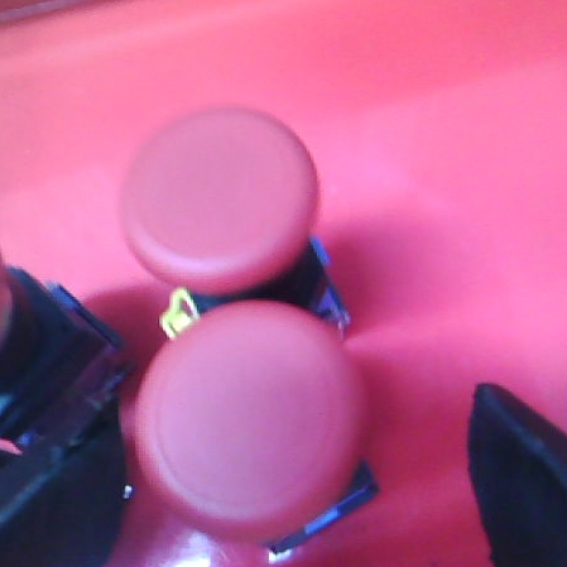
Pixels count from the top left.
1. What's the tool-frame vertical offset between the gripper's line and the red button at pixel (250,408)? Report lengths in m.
0.013 up
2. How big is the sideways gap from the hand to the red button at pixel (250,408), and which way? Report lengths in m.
0.010 to the left
